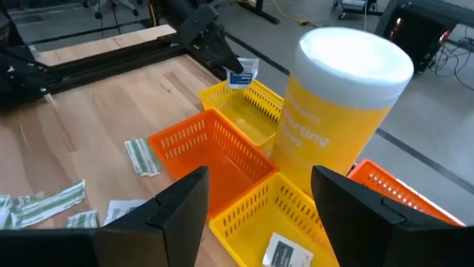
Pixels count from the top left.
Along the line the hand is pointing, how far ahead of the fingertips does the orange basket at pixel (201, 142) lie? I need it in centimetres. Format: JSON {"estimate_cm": 27.7}
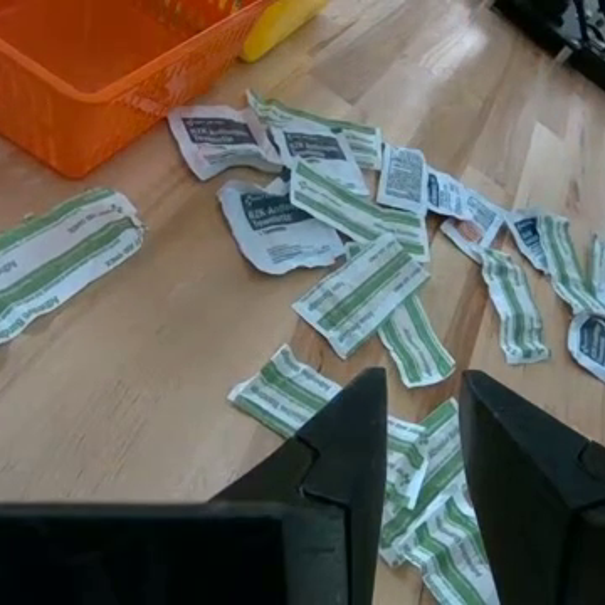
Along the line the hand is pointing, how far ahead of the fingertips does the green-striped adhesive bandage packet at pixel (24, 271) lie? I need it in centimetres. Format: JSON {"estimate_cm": 9.8}
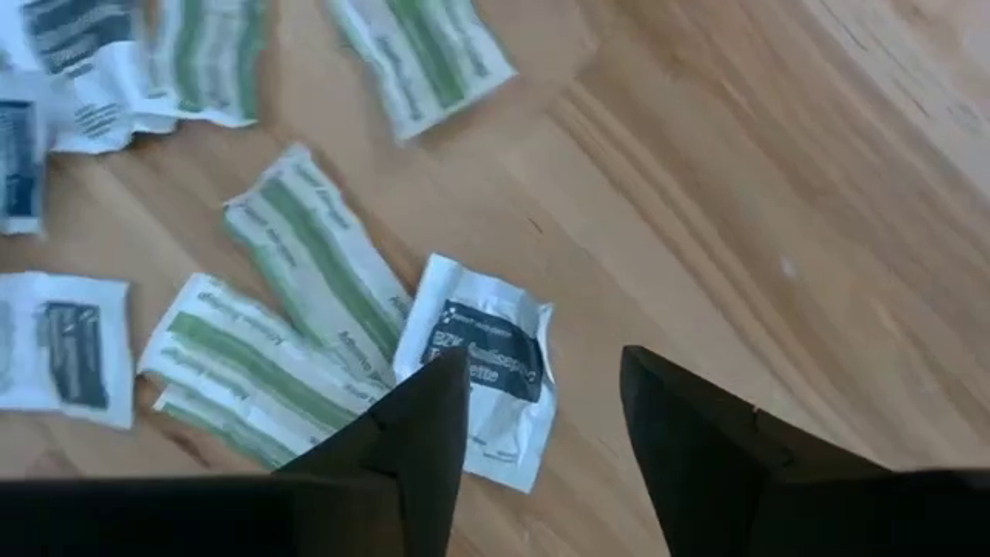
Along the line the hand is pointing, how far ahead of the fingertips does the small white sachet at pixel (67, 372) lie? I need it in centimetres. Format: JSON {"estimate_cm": 4.7}
